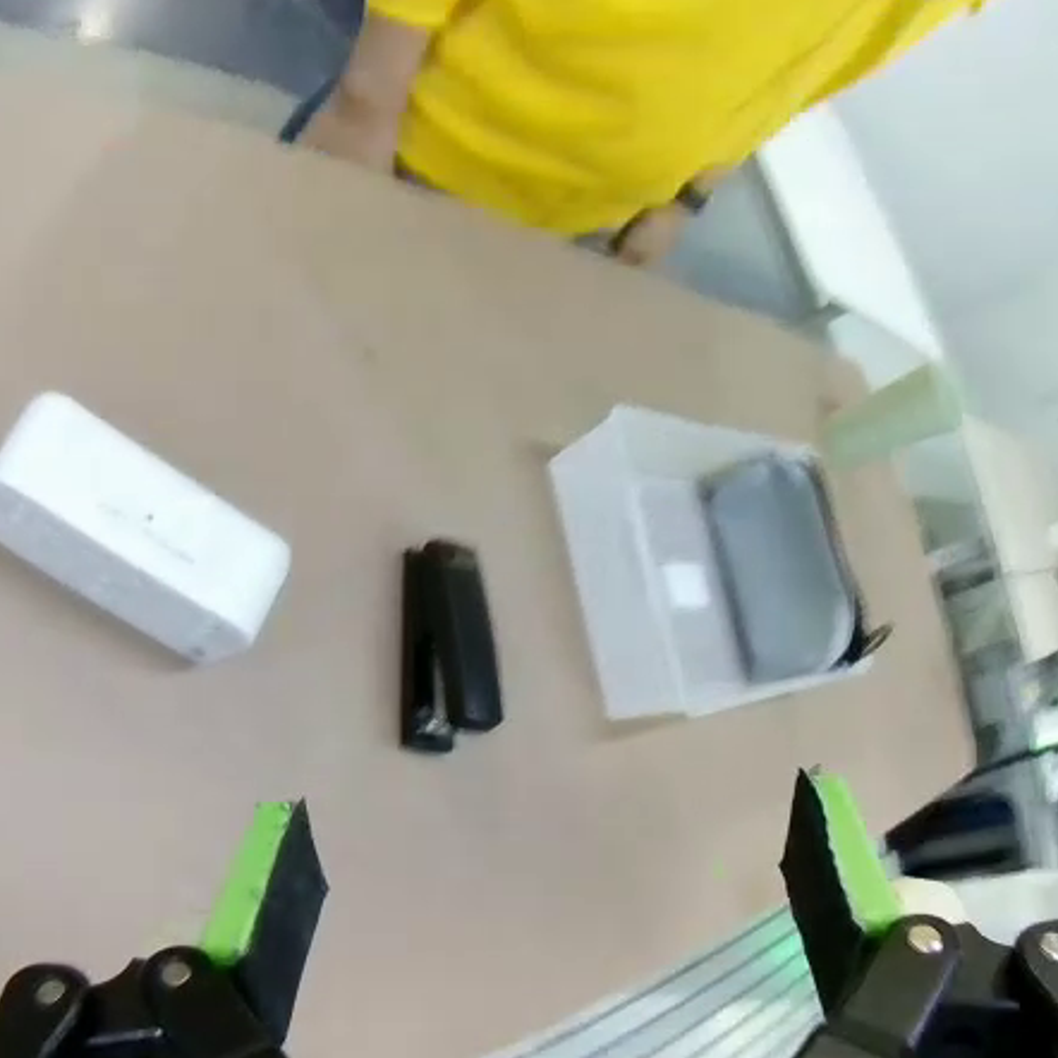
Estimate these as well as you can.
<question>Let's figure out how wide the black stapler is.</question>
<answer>around 5.2 centimeters</answer>
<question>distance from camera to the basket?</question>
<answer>around 60.0 centimeters</answer>
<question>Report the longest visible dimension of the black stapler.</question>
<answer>around 11.9 centimeters</answer>
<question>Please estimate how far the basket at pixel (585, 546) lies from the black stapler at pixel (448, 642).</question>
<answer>around 17.0 centimeters</answer>
